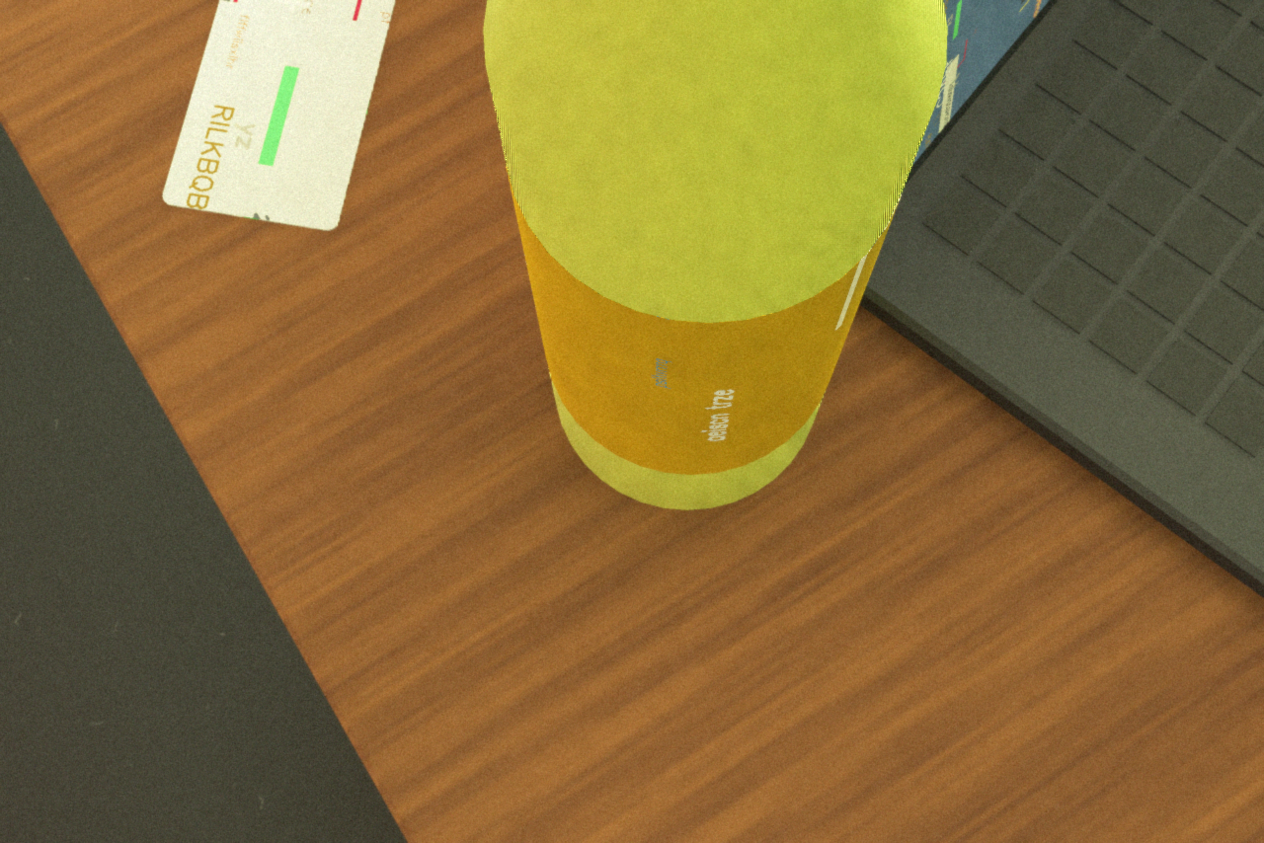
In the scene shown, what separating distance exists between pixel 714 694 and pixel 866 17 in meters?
0.23

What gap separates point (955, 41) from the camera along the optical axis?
377 millimetres

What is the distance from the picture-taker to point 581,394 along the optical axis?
33.8 cm

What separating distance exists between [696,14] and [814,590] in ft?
0.76

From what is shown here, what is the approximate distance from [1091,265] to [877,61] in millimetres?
219

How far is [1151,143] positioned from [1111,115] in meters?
0.01

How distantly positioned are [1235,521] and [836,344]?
14.5cm

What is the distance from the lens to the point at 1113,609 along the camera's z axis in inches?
15.57

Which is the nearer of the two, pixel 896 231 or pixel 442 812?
pixel 442 812

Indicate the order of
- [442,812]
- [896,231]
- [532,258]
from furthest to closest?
[896,231] > [442,812] > [532,258]

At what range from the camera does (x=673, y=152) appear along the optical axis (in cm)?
21.4

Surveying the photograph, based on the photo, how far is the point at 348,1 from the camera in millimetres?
451

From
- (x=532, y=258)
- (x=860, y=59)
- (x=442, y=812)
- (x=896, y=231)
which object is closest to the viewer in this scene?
(x=860, y=59)

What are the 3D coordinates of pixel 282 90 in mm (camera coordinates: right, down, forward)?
(-107, -101, 442)

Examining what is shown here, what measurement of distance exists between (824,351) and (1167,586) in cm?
15.1

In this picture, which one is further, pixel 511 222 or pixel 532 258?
pixel 511 222

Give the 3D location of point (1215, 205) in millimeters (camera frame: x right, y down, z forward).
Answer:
(167, -62, 415)

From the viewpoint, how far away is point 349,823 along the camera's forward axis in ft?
3.96

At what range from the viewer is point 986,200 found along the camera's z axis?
1.366 feet

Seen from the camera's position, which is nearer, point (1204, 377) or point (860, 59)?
point (860, 59)

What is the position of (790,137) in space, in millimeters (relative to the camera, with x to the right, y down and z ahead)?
(23, -42, 212)

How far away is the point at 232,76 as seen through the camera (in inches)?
17.48

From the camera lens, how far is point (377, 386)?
0.42 m
